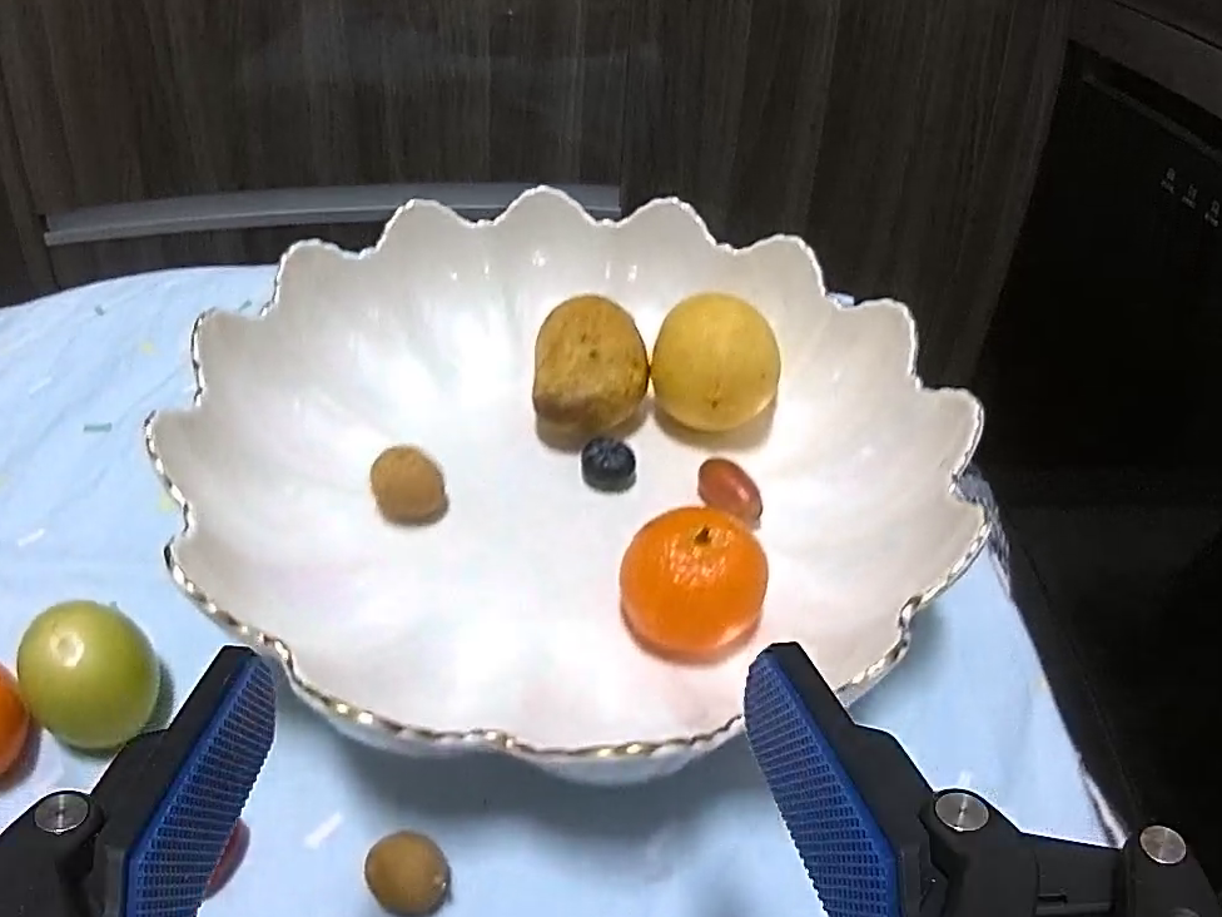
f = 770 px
Is the green fruit located at (88, 672)'s pixel column index in the image lower than the yellow fruit located at (714, 358)'s?

Yes.

To make the brown fruit located at (589, 362)'s bounding box enclose the green fruit located at (88, 672) as well, do you extend it on the left or right side?

Left.

Suppose a radar at the camera lens pinged once. Would the echo off the blueberry arrive before the echo off the green fruit located at (88, 672)?

No.

Tearing strips off a print of this image starting at its top, which of the blueberry or the green fruit located at (88, 672) is torn away first?

The blueberry.

